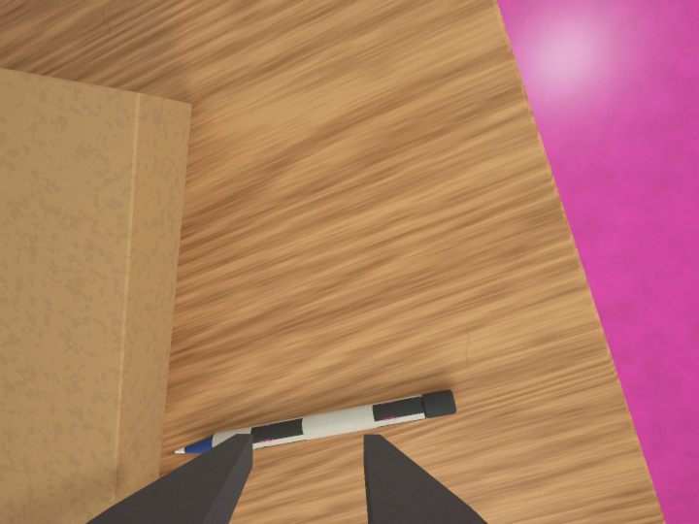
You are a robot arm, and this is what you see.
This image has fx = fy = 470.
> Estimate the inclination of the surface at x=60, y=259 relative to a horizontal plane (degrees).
0
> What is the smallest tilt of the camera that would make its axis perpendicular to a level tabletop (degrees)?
15
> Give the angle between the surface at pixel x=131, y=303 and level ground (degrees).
89
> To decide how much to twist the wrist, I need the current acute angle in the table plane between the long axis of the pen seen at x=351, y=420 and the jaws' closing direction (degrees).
16
